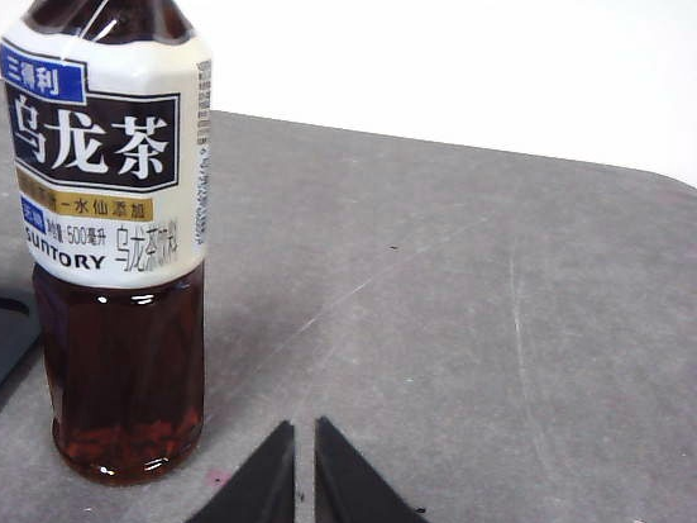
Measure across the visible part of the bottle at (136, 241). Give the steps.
Actual size ≈ 5.7 cm
Endpoints: (27, 241), (204, 241)
Size in the image = 204 − 27 = 177 px
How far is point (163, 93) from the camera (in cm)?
15.8
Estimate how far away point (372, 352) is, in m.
0.34
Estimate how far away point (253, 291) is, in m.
0.37
